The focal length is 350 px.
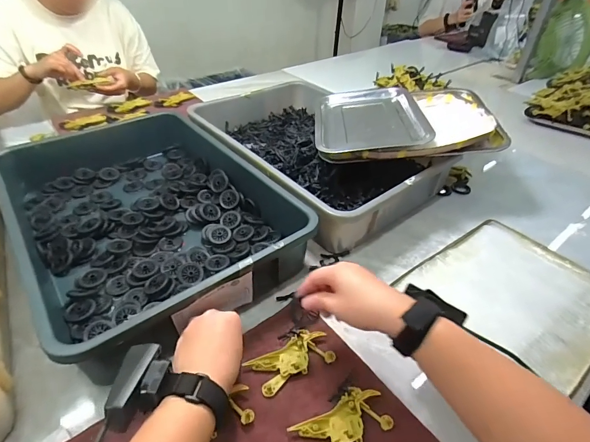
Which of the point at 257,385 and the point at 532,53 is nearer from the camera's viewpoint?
the point at 257,385

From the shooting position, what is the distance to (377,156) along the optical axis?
618mm

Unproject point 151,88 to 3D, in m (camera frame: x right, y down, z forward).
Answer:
(-0.502, -0.464, 1.228)

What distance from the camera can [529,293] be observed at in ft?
1.724

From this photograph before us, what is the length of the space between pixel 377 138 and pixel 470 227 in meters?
0.238

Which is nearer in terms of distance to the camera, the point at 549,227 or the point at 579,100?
the point at 549,227

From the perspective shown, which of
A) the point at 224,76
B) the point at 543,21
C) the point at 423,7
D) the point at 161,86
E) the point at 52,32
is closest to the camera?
the point at 52,32

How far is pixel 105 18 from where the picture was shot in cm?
104.6

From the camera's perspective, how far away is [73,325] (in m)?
0.455

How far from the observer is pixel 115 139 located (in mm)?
792

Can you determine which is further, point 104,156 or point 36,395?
point 104,156

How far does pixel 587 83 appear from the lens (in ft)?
3.057

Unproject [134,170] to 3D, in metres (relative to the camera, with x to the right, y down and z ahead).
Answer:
(-0.344, -0.108, 0.754)

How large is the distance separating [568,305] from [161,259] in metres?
0.610

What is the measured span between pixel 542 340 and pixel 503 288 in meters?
0.085

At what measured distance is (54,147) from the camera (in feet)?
2.226

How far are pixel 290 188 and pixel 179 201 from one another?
22.9 cm

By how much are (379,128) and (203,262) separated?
416 mm

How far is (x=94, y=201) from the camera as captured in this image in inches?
26.46

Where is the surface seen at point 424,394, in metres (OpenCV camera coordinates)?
(0.151, 0.204, 0.412)

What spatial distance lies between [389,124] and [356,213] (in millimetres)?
273

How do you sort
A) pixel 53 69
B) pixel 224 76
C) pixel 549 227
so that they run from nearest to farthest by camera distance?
1. pixel 549 227
2. pixel 53 69
3. pixel 224 76

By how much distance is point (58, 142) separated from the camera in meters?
0.682
